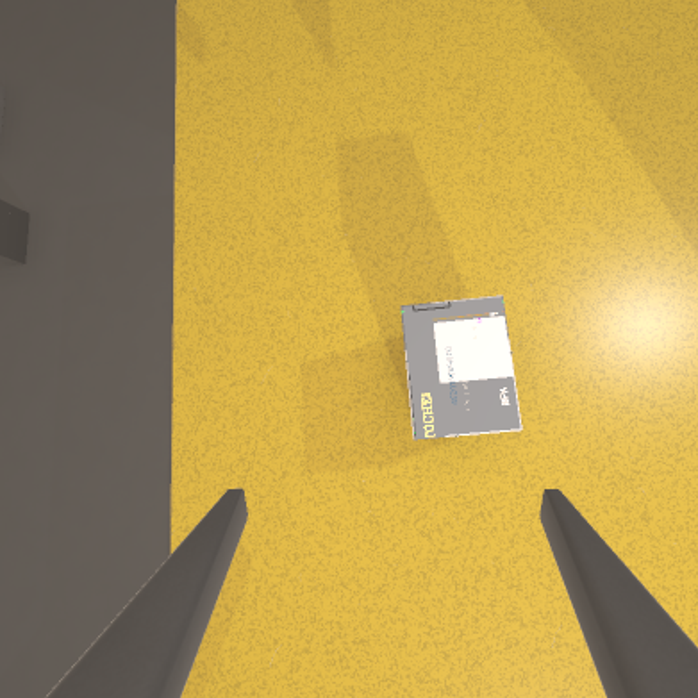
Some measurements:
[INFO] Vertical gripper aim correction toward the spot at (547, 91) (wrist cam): Up
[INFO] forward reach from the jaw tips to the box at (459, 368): 91 mm
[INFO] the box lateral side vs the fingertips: Right
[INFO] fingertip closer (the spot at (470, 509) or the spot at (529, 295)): The spot at (470, 509)
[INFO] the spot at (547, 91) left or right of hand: Right
